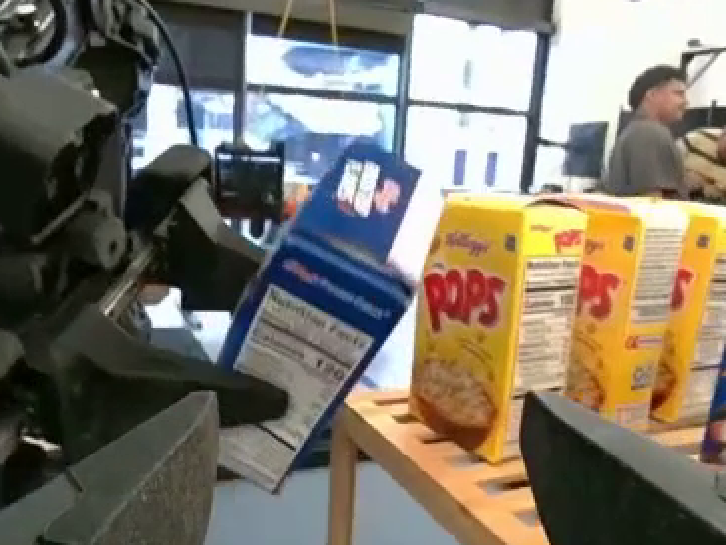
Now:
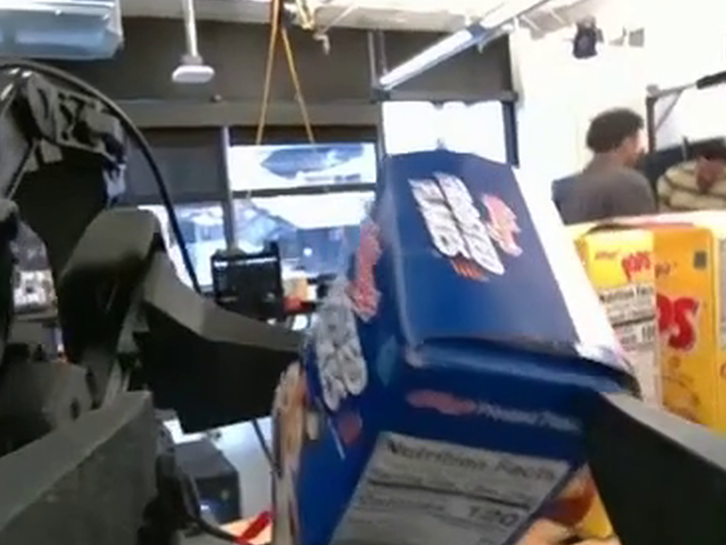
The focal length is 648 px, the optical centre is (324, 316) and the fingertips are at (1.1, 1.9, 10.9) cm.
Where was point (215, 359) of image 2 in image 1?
[216, 259]
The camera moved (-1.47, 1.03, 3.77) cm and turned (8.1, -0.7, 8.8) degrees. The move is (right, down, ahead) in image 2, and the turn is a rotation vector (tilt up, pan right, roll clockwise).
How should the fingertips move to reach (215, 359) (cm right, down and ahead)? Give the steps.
Match in image 1: (216, 259)
Lens distortion: small
Corrected for the turn = (216, 259) rotated by (-8.1, 0.7, -8.8) degrees = (224, 367)
Disparity in x = 224 − 215 = 9 px, too small to triangulate
Depth ≈ 18.9 cm
Right of the camera = (x − centre x) × depth ÷ focal length = (215 − 324) × 18.9 ÷ 648 = -3.2 cm
Down from the camera = (y − centre y) × depth ÷ focal length = (359 − 316) × 18.9 ÷ 648 = 1.3 cm
From the fingertips = (right, down, depth) − fingertips = (-3.2, 1.3, 18.9) − (1.1, 1.9, 10.9) = (-4.3, -0.6, 8.0) cm
Between the fingers? no
